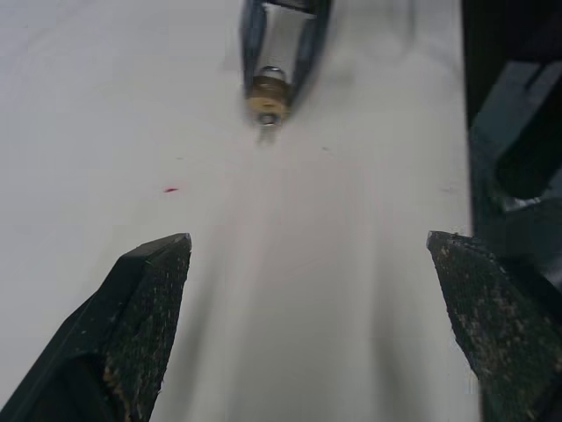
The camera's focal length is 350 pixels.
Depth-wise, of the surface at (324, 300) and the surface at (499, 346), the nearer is the surface at (499, 346).
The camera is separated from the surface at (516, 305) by 7cm.
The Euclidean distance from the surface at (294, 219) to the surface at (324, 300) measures 5cm.
